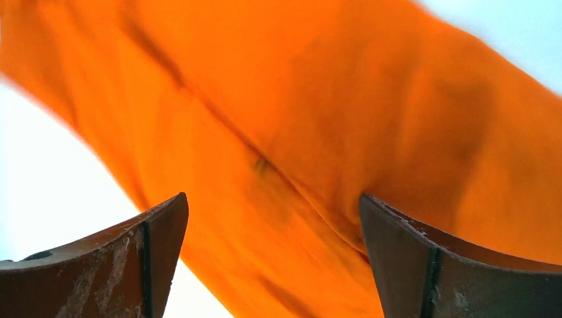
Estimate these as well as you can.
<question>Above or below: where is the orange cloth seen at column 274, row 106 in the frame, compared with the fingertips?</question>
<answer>above</answer>
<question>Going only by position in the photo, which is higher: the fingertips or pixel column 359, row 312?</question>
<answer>the fingertips</answer>
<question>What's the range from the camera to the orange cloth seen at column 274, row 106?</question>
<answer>0.158 m</answer>
